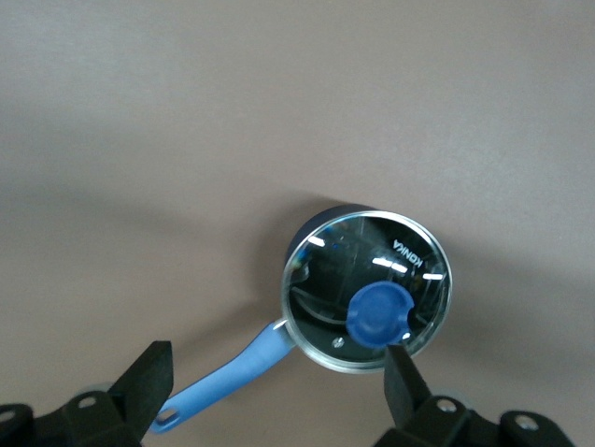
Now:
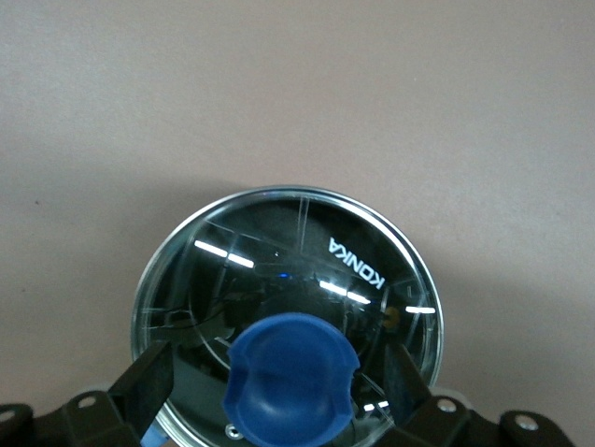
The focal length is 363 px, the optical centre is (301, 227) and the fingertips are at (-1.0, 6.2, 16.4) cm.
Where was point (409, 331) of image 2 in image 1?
[425, 289]
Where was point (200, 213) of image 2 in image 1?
[320, 227]
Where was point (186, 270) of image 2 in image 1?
[310, 260]
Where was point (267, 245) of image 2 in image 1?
[357, 244]
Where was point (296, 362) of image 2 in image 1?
[381, 304]
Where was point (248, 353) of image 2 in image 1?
[359, 302]
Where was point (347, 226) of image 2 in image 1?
[402, 233]
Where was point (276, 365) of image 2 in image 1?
[372, 306]
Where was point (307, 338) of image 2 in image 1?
[388, 293]
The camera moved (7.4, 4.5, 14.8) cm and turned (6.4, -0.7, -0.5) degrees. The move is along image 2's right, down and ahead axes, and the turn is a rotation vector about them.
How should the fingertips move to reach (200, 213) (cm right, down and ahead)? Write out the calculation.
Match in image 1: (320, 227)
Lens distortion: small
Corrected for the turn = (320, 227) rotated by (-6.4, 0.7, 0.5) degrees = (324, 268)
Shift in x = 324 - 200 = 124 px
Pixels from centre = 324 - 301 = 23 px
Depth = (focal length · move right - pixels from centre · move ahead) / shift = (363 · 7.4 - 23 · 14.8) / 124 = (2686.2 - 340.4) / 124 = 2345.8 / 124 = 18.9 cm
Right of the camera = (x - centre x) · depth / focal length = (200 - 301) · 18.9 / 363 = -5.3 cm
Down from the camera = (y - centre y) · depth / focal length = (213 - 227) · 18.9 / 363 = -0.7 cm
From the fingertips = (right, down, depth) - fingertips = (-5.3, -0.7, 18.9) - (-1.0, 6.2, 16.4) = (-4.3, -6.9, 2.5) cm
Between the fingers? no
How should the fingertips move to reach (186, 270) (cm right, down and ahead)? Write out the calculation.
Match in image 1: (310, 260)
Lens distortion: small
Corrected for the turn = (310, 260) rotated by (-6.4, 0.7, 0.5) degrees = (314, 302)
Shift in x = 314 - 186 = 128 px
Pixels from centre = 314 - 301 = 13 px
Depth = (focal length · move right - pixels from centre · move ahead) / shift = (363 · 7.4 - 13 · 14.8) / 128 = (2686.2 - 192.4) / 128 = 2493.8 / 128 = 19.5 cm
Right of the camera = (x - centre x) · depth / focal length = (186 - 301) · 19.5 / 363 = -6.2 cm
Down from the camera = (y - centre y) · depth / focal length = (270 - 227) · 19.5 / 363 = 2.3 cm
From the fingertips = (right, down, depth) - fingertips = (-6.2, 2.3, 19.5) - (-1.0, 6.2, 16.4) = (-5.2, -3.9, 3.1) cm
Between the fingers? no
